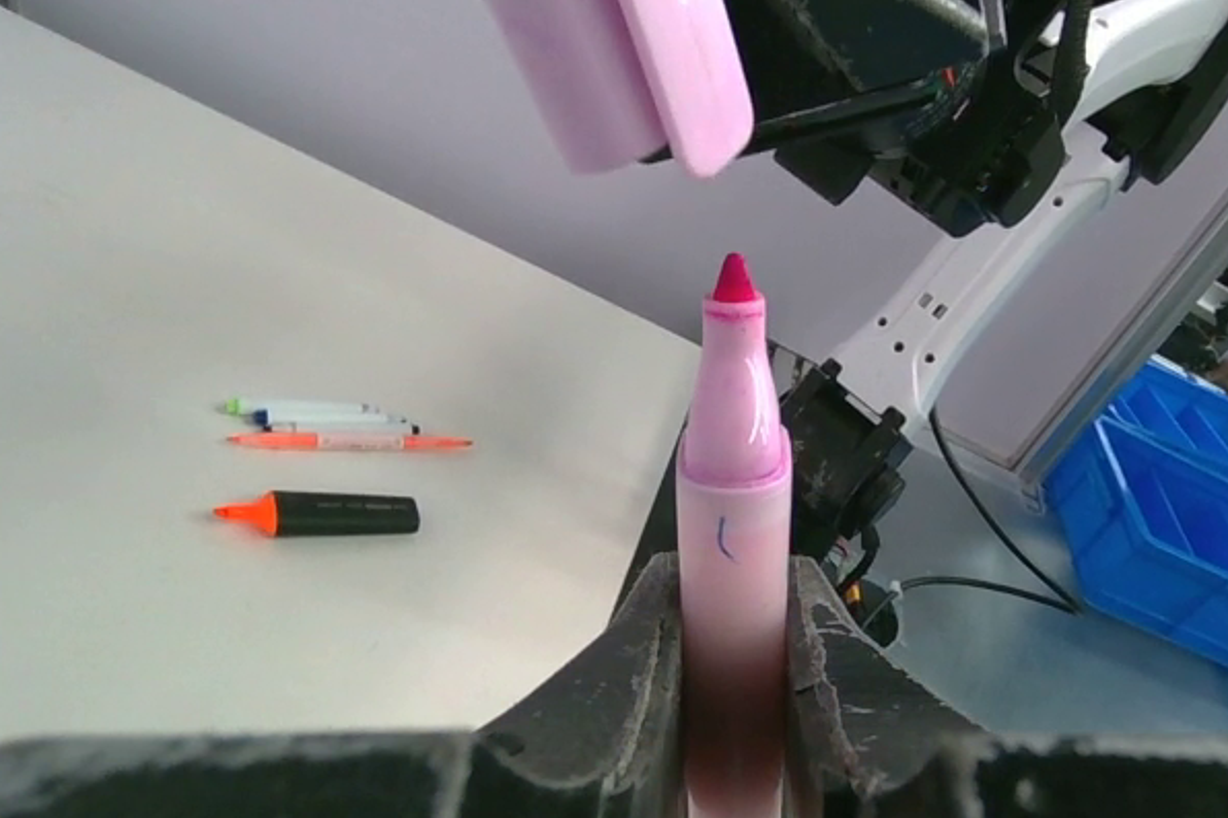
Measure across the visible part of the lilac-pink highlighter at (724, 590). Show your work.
True size ≈ 1.4 cm
Endpoints: (680, 590), (786, 590)
Apparent size = 786 − 680 = 106 px
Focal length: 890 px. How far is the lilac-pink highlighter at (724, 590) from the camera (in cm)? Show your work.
Depth = focal length × true size / apparent size = 890 × 1.4 / 106 = 11.8 cm
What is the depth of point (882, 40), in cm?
13.0
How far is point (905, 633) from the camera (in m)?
0.621
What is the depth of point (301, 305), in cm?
59.9
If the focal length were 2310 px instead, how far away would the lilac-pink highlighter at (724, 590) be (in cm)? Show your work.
Depth = focal length × true size / apparent size = 2310 × 1.4 / 106 = 30.5 cm
